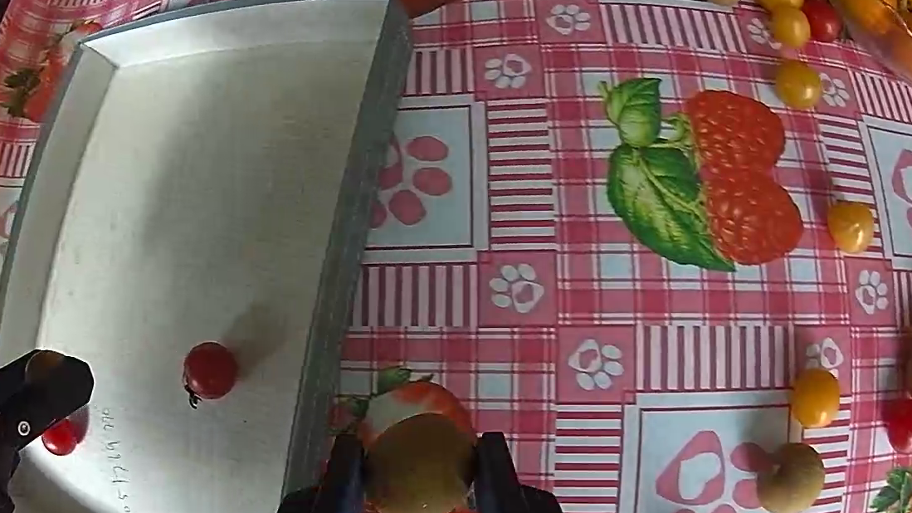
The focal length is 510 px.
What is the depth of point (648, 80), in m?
0.182
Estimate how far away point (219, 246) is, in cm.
21.7
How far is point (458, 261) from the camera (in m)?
0.195
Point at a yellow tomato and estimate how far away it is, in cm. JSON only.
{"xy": [813, 401], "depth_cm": 14.2}
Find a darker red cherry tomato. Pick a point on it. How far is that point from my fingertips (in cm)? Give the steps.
Where the fingertips would meet: pixel (421, 462), depth ≈ 12.9 cm
Darker red cherry tomato: pixel (210, 368), depth ≈ 19.1 cm
Forward = object depth - fingertip depth = 19.1 - 12.9 = 6.2 cm
Right of the fingertips ≈ -8.3 cm
Down from the fingertips ≈ -1.8 cm
Distance = √(forward² + right² + down²) = √(6.2² + (-8.3)² + (-1.8)²) = 10.5 cm
